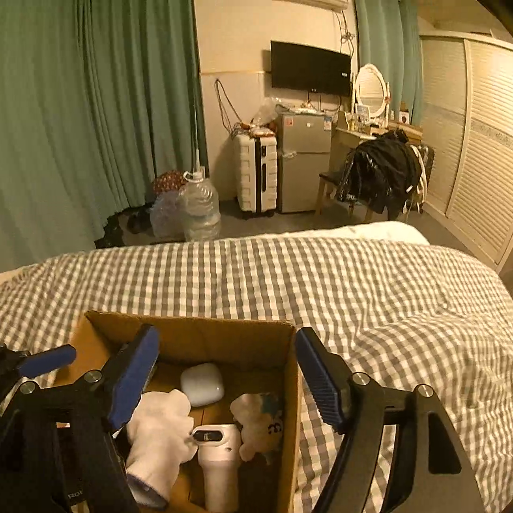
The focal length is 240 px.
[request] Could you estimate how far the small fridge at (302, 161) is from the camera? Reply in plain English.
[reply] Measured from the camera, the small fridge at (302, 161) is 165.3 centimetres away.
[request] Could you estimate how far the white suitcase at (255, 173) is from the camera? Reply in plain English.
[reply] Measured from the camera, the white suitcase at (255, 173) is 165.8 centimetres away.
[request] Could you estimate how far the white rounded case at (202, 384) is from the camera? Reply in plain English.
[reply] Measured from the camera, the white rounded case at (202, 384) is 24.3 centimetres away.
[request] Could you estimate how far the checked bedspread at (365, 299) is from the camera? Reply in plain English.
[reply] Measured from the camera, the checked bedspread at (365, 299) is 33.6 centimetres away.
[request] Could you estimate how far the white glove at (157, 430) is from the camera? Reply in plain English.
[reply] Measured from the camera, the white glove at (157, 430) is 18.2 centimetres away.
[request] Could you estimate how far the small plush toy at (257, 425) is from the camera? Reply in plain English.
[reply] Measured from the camera, the small plush toy at (257, 425) is 18.9 centimetres away.
